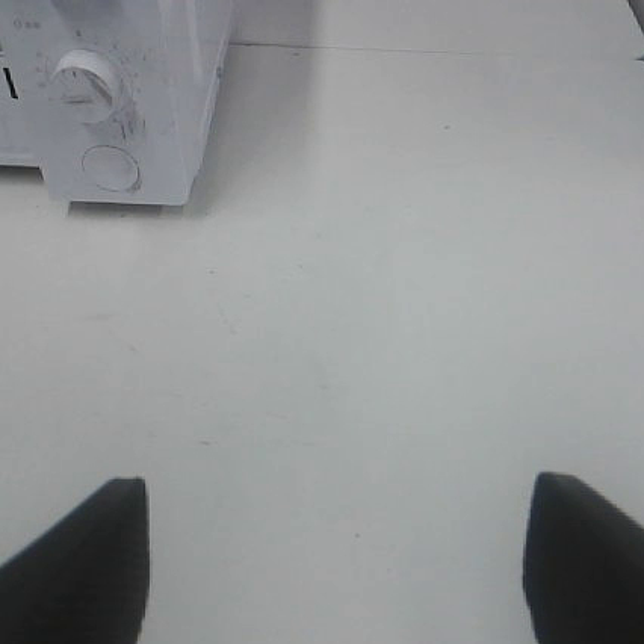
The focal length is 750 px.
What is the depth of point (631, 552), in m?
0.09
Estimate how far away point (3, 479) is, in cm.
39.5
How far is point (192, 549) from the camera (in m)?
0.37
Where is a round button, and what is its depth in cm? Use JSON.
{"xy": [112, 167], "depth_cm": 49.0}
